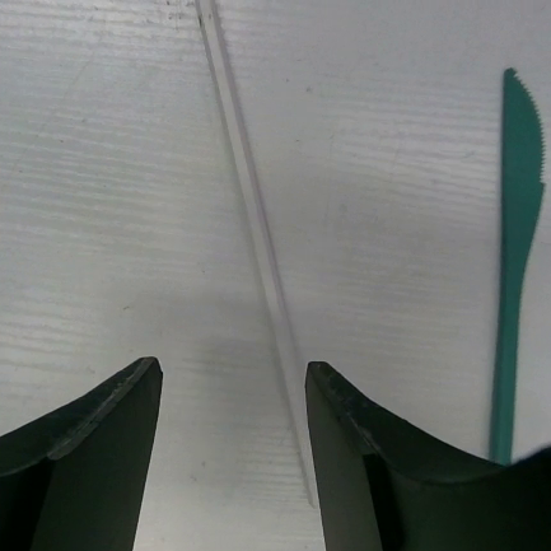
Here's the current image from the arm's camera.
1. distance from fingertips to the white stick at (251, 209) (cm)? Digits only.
5.4
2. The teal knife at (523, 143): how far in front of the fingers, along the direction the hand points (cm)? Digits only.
6.1
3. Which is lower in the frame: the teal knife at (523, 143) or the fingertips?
the fingertips
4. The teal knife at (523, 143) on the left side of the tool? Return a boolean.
false
